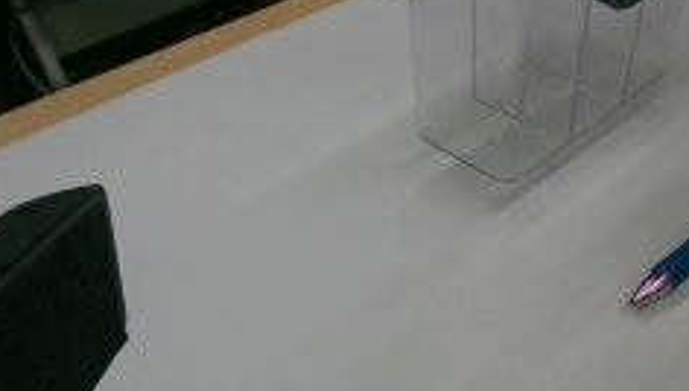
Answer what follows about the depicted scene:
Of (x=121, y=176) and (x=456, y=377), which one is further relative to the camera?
(x=121, y=176)

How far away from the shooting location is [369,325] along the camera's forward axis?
0.828 feet

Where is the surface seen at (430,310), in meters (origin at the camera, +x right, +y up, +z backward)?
(0.035, -0.047, -0.253)

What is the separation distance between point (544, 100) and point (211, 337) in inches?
6.65

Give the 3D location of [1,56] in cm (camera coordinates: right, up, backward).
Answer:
(-92.0, 37.0, -176.8)

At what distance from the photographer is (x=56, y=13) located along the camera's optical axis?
1.676 m

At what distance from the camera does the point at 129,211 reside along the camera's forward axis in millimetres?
344

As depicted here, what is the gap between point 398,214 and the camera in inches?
12.00

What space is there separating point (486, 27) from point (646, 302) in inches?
4.79

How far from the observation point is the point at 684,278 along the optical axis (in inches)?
9.32

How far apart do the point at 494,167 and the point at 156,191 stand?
0.187 meters

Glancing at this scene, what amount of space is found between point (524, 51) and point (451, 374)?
124 millimetres

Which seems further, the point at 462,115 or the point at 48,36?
the point at 48,36

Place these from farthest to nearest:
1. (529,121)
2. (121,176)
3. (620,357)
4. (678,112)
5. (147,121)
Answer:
(147,121) → (121,176) → (678,112) → (529,121) → (620,357)

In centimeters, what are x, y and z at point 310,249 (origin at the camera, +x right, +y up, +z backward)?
(-1.5, -2.5, -29.5)

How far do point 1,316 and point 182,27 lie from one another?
2.151 m

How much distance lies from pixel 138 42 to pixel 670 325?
1980 millimetres

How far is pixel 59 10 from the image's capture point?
66.08 inches

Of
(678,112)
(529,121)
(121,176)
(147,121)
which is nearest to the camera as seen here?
(529,121)

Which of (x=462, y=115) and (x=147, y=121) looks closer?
(x=462, y=115)

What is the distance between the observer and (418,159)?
0.339 metres

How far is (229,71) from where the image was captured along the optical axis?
460 mm

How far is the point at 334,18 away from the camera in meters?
0.507
